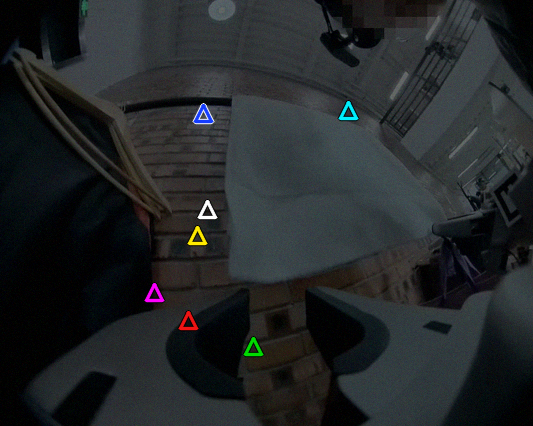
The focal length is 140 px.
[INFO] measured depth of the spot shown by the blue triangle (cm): 62
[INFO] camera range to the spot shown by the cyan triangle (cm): 186
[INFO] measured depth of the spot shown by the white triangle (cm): 34
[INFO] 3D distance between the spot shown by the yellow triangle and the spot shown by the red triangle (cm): 27
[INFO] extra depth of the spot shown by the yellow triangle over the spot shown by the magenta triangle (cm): 9
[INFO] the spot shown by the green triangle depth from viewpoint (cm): 20
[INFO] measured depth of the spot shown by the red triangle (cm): 6
